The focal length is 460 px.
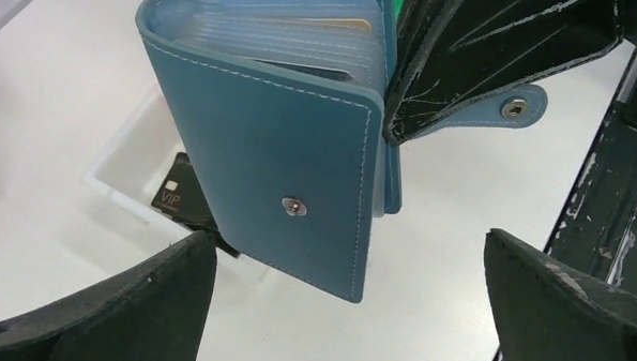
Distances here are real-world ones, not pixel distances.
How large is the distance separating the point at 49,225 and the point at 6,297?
0.078 metres

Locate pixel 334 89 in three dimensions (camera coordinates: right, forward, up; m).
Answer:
(0.004, 0.108, 0.021)

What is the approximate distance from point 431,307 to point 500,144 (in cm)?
19.5

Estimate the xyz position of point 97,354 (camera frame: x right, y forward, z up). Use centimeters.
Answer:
(-3.8, 8.3, -3.0)

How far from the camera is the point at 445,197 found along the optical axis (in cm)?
47.6

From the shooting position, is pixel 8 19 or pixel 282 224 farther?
pixel 8 19

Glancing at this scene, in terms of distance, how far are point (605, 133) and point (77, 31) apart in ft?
2.124

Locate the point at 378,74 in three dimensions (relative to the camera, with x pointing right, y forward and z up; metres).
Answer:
(0.018, 0.133, 0.031)

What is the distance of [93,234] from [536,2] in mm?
481

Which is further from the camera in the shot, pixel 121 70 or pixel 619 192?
pixel 121 70

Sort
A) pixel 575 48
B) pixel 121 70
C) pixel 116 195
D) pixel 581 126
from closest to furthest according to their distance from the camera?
pixel 575 48
pixel 116 195
pixel 581 126
pixel 121 70

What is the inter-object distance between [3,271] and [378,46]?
50.5 cm

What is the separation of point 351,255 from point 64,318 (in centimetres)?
9.0

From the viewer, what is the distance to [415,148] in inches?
19.70

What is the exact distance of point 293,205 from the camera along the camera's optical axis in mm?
150

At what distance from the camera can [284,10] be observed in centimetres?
13.2

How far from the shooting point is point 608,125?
49.0cm

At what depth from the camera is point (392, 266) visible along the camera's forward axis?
45.4cm

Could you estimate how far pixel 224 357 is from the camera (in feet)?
1.428

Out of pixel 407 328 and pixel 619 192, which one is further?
pixel 619 192

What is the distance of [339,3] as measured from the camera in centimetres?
12.9

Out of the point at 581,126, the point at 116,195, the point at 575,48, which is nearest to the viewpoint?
the point at 575,48

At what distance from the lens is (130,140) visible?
0.459m
